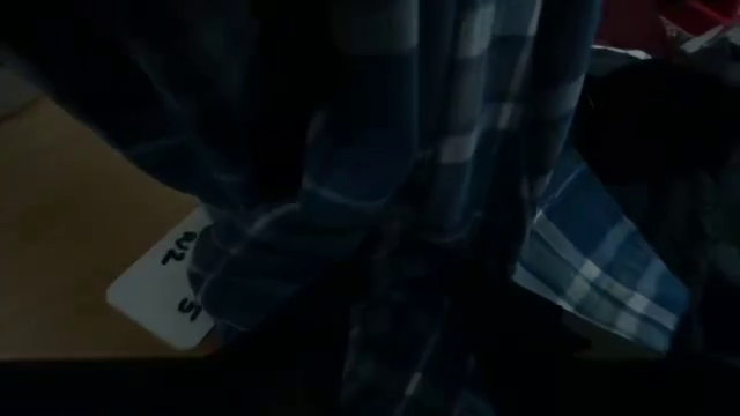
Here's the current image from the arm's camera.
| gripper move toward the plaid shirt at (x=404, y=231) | Left: 1 millimeter; up: 15 millimeters; back: 1 millimeter |
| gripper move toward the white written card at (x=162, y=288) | Left: 81 millimeters; down: 12 millimeters; forward: 12 millimeters |
